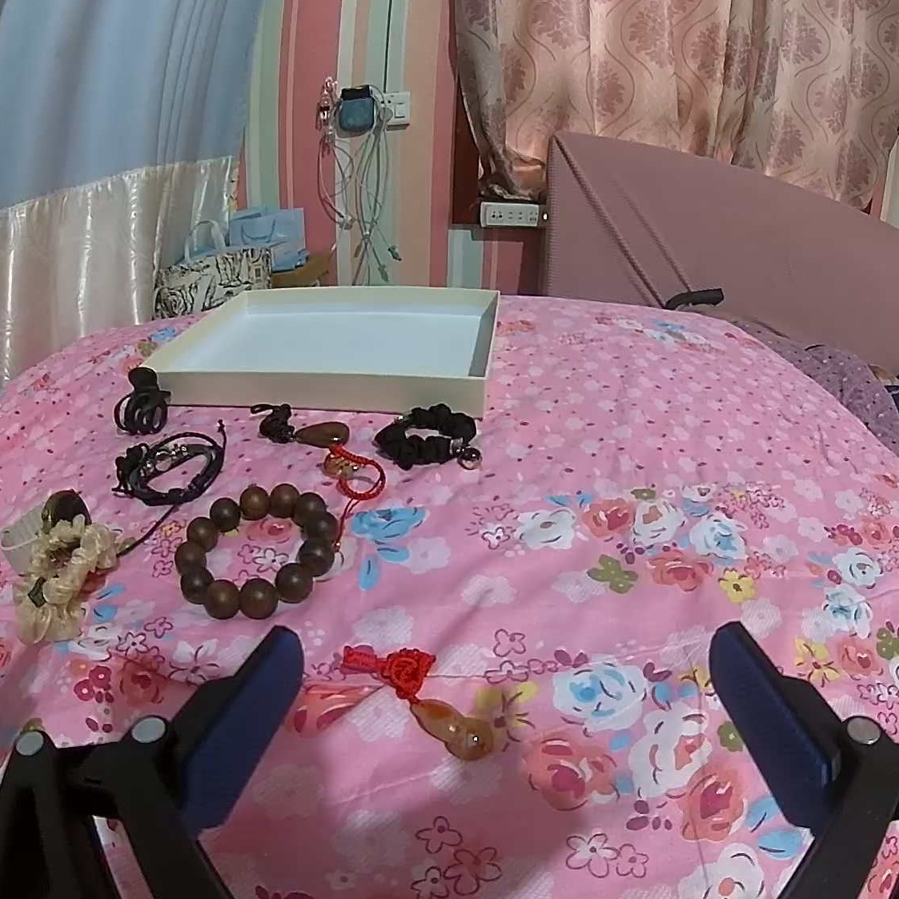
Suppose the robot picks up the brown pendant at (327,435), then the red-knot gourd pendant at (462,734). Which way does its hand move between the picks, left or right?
right

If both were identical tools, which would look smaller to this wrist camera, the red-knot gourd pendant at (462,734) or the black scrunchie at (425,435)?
the black scrunchie

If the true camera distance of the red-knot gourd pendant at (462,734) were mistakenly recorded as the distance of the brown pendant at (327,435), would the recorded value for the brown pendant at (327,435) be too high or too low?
too low

